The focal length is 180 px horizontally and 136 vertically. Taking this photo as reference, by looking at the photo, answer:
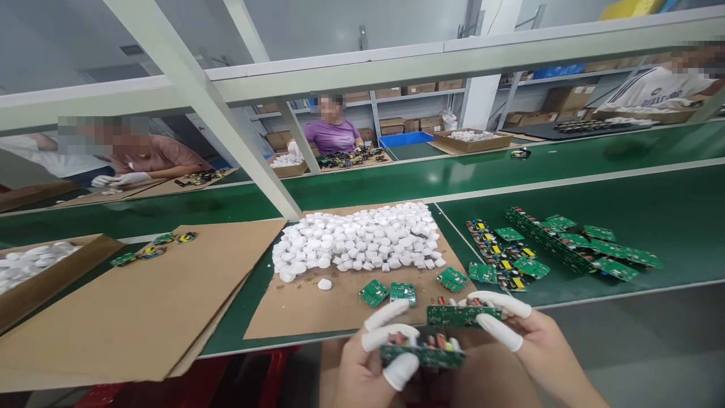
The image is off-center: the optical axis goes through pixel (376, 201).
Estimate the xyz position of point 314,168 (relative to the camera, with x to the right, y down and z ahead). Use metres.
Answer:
(-0.305, -0.214, 0.867)

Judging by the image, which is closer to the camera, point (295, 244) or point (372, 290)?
point (372, 290)

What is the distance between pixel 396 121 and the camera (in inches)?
119.05

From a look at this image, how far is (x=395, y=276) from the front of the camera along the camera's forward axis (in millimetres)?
334

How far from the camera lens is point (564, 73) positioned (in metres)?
2.28

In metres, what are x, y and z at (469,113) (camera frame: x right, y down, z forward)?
(1.506, -1.917, 2.889)

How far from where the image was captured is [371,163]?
0.92 m

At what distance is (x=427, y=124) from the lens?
10.146ft

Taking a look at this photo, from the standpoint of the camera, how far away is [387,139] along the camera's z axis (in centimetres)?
199.4

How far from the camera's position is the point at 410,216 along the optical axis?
39.8 cm

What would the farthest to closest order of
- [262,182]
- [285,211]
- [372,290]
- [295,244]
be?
[285,211] > [262,182] > [295,244] > [372,290]

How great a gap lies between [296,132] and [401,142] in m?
1.44

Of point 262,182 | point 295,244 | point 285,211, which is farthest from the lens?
point 285,211

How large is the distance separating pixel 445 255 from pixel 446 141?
944 mm

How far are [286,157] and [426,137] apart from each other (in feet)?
4.54

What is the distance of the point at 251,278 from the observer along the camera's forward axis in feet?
1.24

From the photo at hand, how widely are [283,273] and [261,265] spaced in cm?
10.0

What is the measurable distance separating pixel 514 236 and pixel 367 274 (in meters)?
0.33

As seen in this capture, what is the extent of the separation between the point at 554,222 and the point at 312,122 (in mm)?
1387

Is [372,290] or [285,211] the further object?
[285,211]

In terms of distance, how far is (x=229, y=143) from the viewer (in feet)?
1.15

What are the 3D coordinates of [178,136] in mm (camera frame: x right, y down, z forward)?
(-5658, -2475, 5041)

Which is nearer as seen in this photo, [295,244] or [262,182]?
[295,244]
